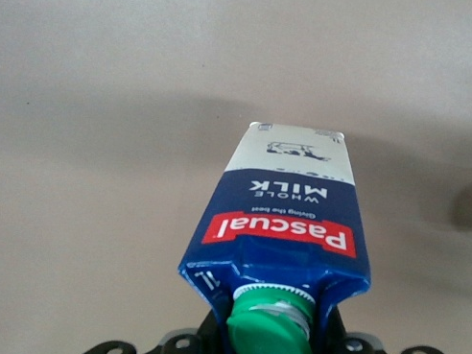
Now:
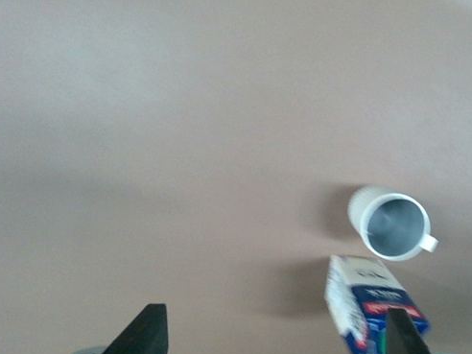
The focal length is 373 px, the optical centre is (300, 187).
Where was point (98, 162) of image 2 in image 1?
[207, 133]
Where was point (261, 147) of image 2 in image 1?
[396, 125]
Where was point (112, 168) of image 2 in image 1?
[223, 140]
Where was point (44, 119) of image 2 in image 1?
[147, 78]
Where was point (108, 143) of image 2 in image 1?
[221, 111]
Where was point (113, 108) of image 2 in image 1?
[229, 70]
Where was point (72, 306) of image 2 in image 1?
[172, 283]
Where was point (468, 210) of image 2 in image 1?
out of view
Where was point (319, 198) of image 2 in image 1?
[452, 186]
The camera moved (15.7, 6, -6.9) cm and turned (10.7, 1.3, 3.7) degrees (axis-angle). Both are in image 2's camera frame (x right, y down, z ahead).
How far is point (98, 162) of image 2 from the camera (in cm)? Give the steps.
Match in image 1: (207, 133)
Lens distortion: small
Without the rotation = (207, 133) rotated by (-10.7, -1.3, -3.7) degrees = (198, 209)
Disparity in x = 198 - 98 = 100 px
Pixels from centre = 198 - 300 = -102 px
Depth = (focal length * move right - pixels from centre * move ahead) / disparity = (373 * 15.7 - (-102) * (-6.9)) / 100 = (5856.1 - 703.8) / 100 = 5152.3 / 100 = 51.5 cm
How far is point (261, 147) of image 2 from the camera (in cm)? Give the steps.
Match in image 1: (396, 125)
Lens distortion: small
Without the rotation = (396, 125) rotated by (-10.7, -1.3, -3.7) degrees = (384, 190)
Disparity in x = 384 - 261 = 123 px
Pixels from centre = 384 - 300 = 84 px
Depth = (focal length * move right - pixels from centre * move ahead) / disparity = (373 * 15.7 - 84 * (-6.9)) / 123 = (5856.1 - (-579.6)) / 123 = 6435.7 / 123 = 52.3 cm
